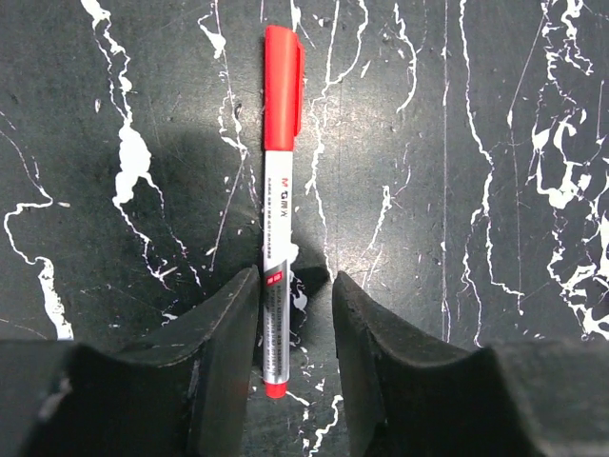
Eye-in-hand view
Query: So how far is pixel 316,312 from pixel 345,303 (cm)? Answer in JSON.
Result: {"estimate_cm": 5.5}
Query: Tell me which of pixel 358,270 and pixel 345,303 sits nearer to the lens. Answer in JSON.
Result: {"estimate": "pixel 345,303"}
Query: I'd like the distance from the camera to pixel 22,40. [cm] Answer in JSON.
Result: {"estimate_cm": 12.0}
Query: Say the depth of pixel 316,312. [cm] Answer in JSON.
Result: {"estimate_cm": 16.0}
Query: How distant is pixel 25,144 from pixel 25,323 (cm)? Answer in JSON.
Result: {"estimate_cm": 6.5}
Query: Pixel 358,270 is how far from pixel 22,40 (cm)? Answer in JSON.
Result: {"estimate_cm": 14.5}
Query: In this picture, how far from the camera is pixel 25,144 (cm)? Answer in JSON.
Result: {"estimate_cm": 12.5}
